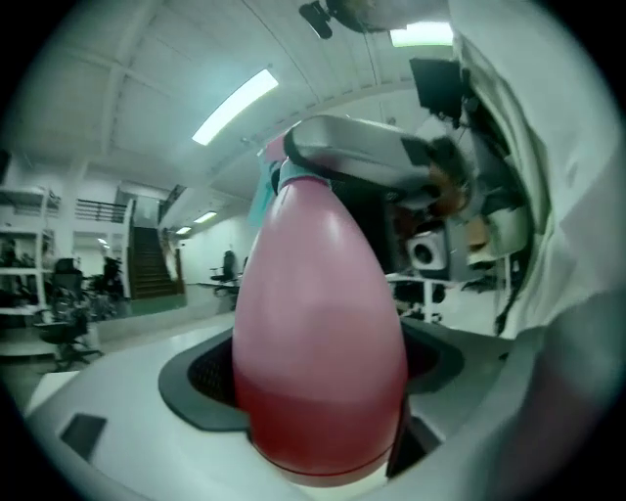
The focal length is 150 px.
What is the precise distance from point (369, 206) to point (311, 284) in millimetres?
77

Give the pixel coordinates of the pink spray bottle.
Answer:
(319, 283)

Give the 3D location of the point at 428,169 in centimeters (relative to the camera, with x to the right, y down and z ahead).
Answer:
(6.9, -4.8, 7.1)

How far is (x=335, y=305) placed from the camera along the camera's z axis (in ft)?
0.16

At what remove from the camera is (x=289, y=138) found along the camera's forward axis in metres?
0.07

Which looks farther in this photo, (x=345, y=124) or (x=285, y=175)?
(x=285, y=175)

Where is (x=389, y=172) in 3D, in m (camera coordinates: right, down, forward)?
(0.040, -0.041, 0.069)

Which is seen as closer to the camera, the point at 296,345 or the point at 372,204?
the point at 296,345

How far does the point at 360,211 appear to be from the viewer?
0.346 ft

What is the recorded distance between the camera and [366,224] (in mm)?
105

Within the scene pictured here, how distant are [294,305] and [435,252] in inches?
4.77

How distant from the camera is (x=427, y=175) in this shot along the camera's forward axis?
2.79 inches

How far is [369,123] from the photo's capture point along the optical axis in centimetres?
6.5

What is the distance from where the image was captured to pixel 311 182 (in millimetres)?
80

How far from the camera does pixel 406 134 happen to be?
70 mm

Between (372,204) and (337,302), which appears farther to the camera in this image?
(372,204)

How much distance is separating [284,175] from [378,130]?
0.06 metres

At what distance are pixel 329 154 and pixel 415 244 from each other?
10.2cm
